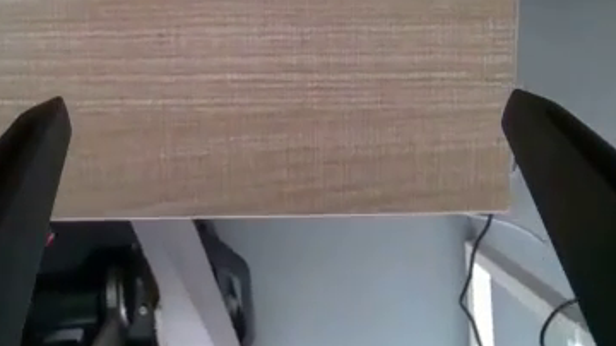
[request] Determine whether point x=539, y=9 is positioned at a distance of less than 0.7 m from the camera. Reply YES or NO.
[reply] NO
[request] which of point x=611, y=328 and point x=278, y=223 does the camera see from farther away
[reply] Point x=278, y=223
[request] I'd like the distance from the camera to point x=276, y=91. Report lengths in metres. Roughly is fine.
[reply] 0.30 m
